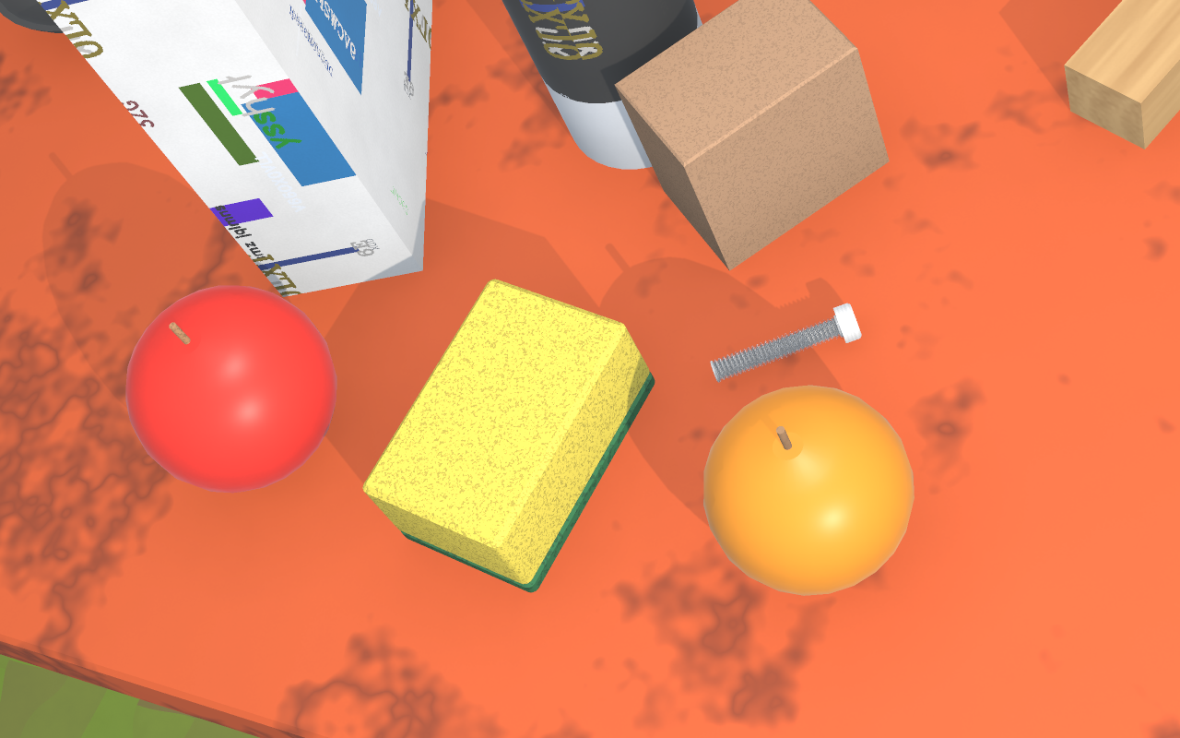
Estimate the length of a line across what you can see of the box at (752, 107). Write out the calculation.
True size ≈ 7.6 cm
Endpoints: (698, 28), (821, 208)
Apparent size = sqrt((821 - 698)^2 + (208 - 28)^2) = 218 px
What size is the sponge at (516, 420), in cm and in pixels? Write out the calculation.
True size ≈ 9.2 cm
Endpoints: (441, 552), (580, 308)
Apparent size = sqrt((580 - 441)^2 + (552 - 308)^2) = 281 px
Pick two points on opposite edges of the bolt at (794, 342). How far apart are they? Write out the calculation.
True size ≈ 5.0 cm
Endpoints: (713, 373), (856, 319)
Apparent size = sqrt((856 - 713)^2 + (373 - 319)^2) = 153 px
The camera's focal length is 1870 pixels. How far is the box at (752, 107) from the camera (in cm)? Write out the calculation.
Distance = focal length * true size / apparent size = 1870 * 7.6 / 218 = 65.2 cm
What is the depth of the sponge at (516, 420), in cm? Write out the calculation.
Distance = focal length * true size / apparent size = 1870 * 9.2 / 281 = 61.2 cm
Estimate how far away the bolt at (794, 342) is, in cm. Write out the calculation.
Distance = focal length * true size / apparent size = 1870 * 5.0 / 153 = 61.1 cm
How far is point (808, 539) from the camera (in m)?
0.54
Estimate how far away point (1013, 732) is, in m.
0.54
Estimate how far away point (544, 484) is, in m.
0.59
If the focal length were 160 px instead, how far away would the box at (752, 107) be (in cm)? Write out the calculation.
Distance = focal length * true size / apparent size = 160 * 7.6 / 218 = 5.6 cm
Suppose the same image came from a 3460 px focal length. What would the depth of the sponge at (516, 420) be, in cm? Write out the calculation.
Distance = focal length * true size / apparent size = 3460 * 9.2 / 281 = 113.3 cm
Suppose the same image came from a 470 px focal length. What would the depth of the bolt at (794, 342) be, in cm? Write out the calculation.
Distance = focal length * true size / apparent size = 470 * 5.0 / 153 = 15.4 cm
